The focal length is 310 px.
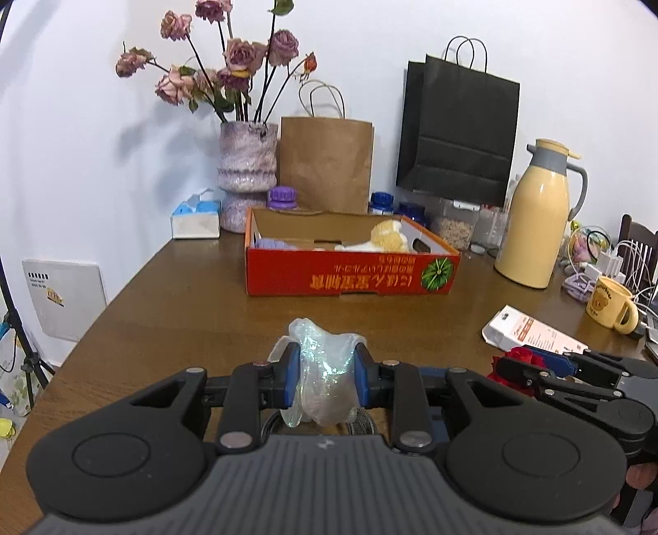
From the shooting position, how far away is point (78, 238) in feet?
2.304

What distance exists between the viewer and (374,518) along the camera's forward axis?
37mm

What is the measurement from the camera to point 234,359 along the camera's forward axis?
0.294 metres

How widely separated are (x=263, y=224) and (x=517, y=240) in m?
0.521

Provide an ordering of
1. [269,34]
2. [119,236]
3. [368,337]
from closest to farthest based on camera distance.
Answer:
1. [368,337]
2. [269,34]
3. [119,236]

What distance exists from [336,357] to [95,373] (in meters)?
0.260

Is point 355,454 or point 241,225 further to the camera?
point 241,225

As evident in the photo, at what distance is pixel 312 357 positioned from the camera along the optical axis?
139mm

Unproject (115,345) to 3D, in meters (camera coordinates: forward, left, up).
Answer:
(0.276, 0.236, -0.079)

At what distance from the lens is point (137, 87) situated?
0.556 meters

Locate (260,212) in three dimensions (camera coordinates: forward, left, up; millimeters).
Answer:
(577, 130, 121)

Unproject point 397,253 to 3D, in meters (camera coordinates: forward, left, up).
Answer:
(0.420, -0.098, 0.030)

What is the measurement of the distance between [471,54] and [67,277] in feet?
4.487

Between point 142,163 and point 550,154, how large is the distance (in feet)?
3.099

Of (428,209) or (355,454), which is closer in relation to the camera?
(355,454)

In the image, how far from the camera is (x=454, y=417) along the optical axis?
0.078 metres

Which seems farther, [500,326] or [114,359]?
[500,326]

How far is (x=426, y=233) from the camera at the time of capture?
551mm

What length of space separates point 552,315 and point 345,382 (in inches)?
19.96

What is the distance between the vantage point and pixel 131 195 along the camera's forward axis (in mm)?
678

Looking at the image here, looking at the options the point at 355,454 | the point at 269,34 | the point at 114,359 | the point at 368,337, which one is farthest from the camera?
the point at 269,34

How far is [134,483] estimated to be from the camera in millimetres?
38

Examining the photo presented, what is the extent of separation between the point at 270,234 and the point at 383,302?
11.14 inches
